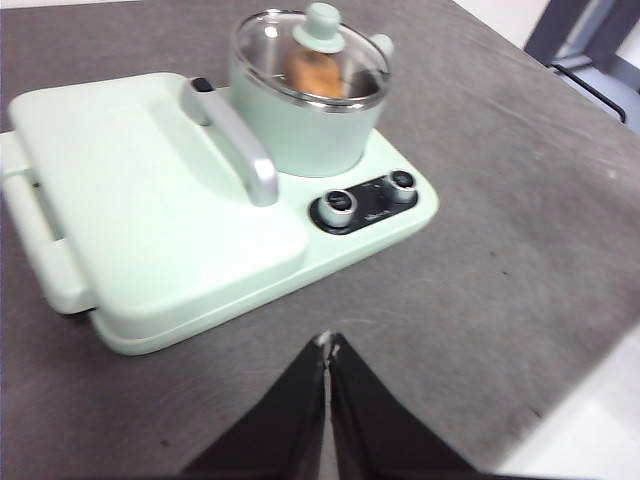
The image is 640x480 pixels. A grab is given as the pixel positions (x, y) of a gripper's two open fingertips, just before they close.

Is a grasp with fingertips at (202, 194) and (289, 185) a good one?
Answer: No

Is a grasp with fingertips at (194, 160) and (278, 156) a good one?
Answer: Yes

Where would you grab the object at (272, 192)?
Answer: [[194, 157], [266, 142]]

